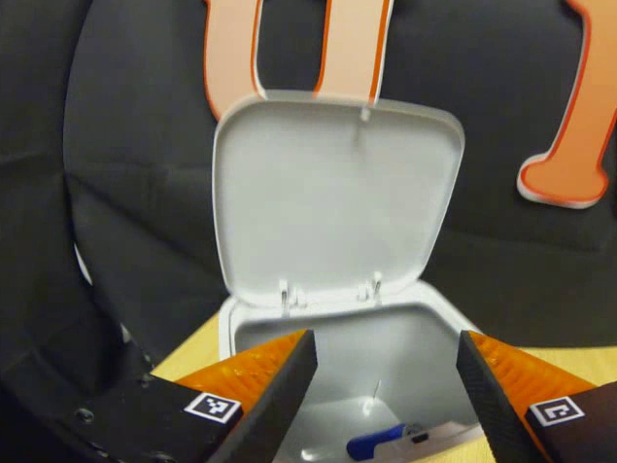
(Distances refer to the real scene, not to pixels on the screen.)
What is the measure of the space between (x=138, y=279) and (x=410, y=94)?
0.712 m

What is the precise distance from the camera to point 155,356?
82.3 centimetres

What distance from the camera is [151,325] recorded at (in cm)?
74.7

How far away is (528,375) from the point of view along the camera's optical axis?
8.6cm

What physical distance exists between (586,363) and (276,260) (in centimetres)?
68.5

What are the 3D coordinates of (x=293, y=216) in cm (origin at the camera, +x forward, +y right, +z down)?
(24.7, -1.2, -1.3)

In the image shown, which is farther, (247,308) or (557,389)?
(247,308)

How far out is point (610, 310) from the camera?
0.324 meters

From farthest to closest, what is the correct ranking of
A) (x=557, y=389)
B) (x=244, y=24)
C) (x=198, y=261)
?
(x=198, y=261), (x=244, y=24), (x=557, y=389)

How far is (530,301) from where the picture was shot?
0.377m

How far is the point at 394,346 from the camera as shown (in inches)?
14.05

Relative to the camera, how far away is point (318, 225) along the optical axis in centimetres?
25.7

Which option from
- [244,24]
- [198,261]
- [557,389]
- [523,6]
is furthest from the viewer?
[198,261]

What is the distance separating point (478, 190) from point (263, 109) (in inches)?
10.17

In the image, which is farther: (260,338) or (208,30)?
(208,30)

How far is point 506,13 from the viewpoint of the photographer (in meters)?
0.192

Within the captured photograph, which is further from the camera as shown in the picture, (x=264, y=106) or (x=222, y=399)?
(x=264, y=106)

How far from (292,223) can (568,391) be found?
0.724ft

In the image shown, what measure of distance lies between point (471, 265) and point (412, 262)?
12.9 centimetres

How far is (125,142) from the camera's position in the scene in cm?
47.3

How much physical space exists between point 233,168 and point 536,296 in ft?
1.471

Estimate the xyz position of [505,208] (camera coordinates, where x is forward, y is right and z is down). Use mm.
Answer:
(310, 228, -26)

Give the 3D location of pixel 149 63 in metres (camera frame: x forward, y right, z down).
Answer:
(0.408, -0.297, -0.296)
